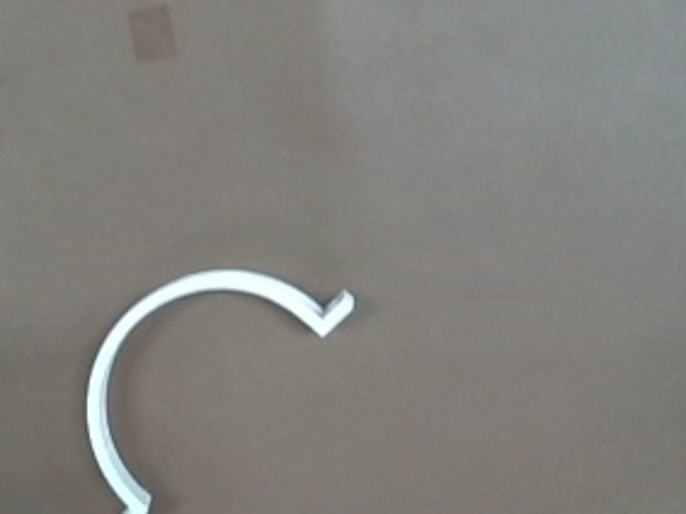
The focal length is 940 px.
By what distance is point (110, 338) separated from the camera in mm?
538

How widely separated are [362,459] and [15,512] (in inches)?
8.45

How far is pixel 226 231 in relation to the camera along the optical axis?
0.552 metres

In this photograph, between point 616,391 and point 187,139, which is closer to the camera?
point 187,139

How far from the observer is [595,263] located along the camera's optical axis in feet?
1.880

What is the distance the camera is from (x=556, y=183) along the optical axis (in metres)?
0.567

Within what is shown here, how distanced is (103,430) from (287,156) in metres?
0.194

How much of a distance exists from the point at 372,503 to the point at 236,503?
0.083 meters

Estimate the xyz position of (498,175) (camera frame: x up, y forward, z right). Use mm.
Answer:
(47, 564, 90)

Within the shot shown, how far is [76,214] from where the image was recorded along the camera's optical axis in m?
0.544

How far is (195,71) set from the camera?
1.781 ft

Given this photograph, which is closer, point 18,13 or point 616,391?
point 18,13

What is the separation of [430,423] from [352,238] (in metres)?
0.122

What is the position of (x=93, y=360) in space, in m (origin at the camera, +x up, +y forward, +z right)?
(-0.062, 0.551, -0.149)

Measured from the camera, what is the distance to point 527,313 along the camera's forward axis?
57.2 cm

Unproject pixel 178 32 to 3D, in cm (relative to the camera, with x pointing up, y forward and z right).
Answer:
(12.8, 54.0, -9.5)

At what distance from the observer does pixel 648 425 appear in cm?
58.5

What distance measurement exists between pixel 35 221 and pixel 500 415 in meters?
0.302

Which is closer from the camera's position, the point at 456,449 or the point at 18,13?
the point at 18,13

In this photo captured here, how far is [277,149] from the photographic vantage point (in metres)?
0.551

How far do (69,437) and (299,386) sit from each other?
143 mm
